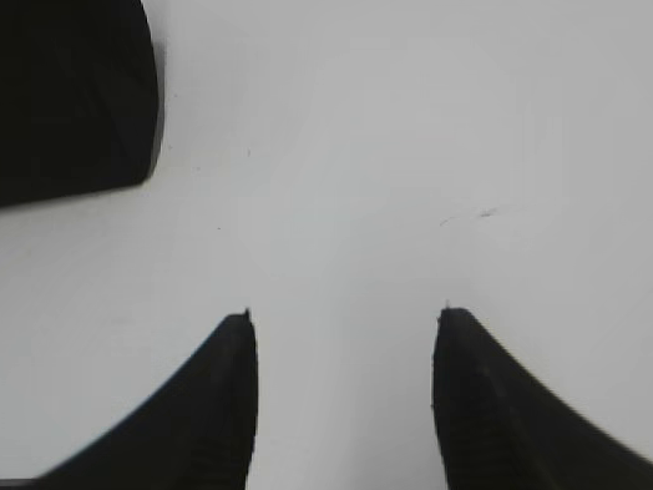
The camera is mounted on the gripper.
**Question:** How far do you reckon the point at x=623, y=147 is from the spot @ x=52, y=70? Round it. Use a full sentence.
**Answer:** The point at x=623, y=147 and the spot @ x=52, y=70 are 14in apart.

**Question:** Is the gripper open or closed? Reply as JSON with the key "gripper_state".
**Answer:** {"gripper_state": "open"}

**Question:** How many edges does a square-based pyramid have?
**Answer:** A square-based pyramid has eight edges.

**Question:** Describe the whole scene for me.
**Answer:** The view looks onto a plain, pale surface with a few small dark marks on it. A solid black object is partly visible in the upper left corner, though it's hard to tell what it is. Two dark gripper fingers reach in from the bottom edge.

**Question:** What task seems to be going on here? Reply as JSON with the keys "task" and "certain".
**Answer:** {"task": "unclear", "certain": false}

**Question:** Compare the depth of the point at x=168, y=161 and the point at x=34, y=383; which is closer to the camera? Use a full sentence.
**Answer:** Between the point at x=168, y=161 and the point at x=34, y=383, the one closer to the camera is the point at x=34, y=383.

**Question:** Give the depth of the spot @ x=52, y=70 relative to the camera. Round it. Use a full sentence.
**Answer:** The distance between the lens and the spot @ x=52, y=70 is 14in.

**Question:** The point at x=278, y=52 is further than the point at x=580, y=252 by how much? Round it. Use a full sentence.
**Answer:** The front-to-back separation from the point at x=580, y=252 back to the point at x=278, y=52 is 4in.

